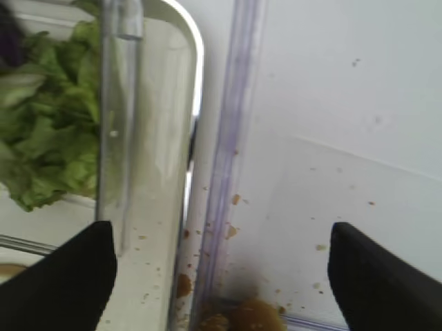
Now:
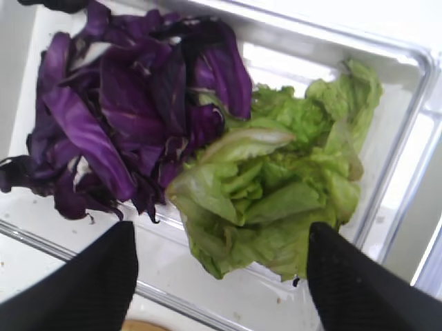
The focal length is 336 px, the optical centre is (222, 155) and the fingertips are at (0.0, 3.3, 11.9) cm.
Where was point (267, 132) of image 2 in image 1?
[23, 76]
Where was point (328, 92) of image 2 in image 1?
[92, 31]
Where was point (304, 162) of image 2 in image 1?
[65, 97]
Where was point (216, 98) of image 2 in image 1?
out of view
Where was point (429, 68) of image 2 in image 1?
out of view
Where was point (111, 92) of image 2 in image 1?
out of view
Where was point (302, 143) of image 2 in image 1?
[63, 81]
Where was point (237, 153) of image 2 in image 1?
[10, 98]
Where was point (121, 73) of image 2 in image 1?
out of view
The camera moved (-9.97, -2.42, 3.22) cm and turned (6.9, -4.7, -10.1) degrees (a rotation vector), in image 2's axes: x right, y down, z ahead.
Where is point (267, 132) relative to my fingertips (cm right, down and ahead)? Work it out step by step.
Same point in image 1: (23, 76)
Lens distortion: small
With the camera's turn undone = (23, 76) rotated by (-6.9, 4.7, 10.1) degrees = (75, 91)
Shift in x = 75 − 267 = -192 px
Pixels from centre = 75 − 222 = -147 px
Depth = (focal length × move right − pixels from centre × move ahead) / shift = (336 × (-9.97) − (-147) × 3.22) / (-192) = (-3349.92 − (-473.34)) / (-192) = -2876.58 / (-192) = 15.0 cm
Right of the camera = (x − centre x) × depth / focal length = (267 − 222) × 15.0 / 336 = 2.0 cm
Down from the camera = (y − centre y) × depth / focal length = (132 − 155) × 15.0 / 336 = -1.0 cm
Offset = (right, down, depth) − fingertips = (2.0, -1.0, 15.0) − (0.0, 3.3, 11.9) = (2.0, -4.3, 3.1) cm
Would the fingertips close on that exact spot? no
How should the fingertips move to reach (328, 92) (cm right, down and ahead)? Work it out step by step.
Same point in image 1: (92, 31)
Lens distortion: small
With the camera's turn undone = (92, 31) rotated by (-6.9, 4.7, 10.1) degrees = (146, 61)
Shift in x = 146 − 328 = -182 px
Pixels from centre = 146 − 222 = -76 px
Depth = (focal length × move right − pixels from centre × move ahead) / shift = (336 × (-9.97) − (-76) × 3.22) / (-182) = (-3349.92 − (-244.72)) / (-182) = -3105.2 / (-182) = 17.1 cm
Right of the camera = (x − centre x) × depth / focal length = (328 − 222) × 17.1 / 336 = 5.4 cm
Down from the camera = (y − centre y) × depth / focal length = (92 − 155) × 17.1 / 336 = -3.2 cm
Offset = (right, down, depth) − fingertips = (5.4, -3.2, 17.1) − (0.0, 3.3, 11.9) = (5.4, -6.5, 5.2) cm
Would the fingertips close on that exact spot? no
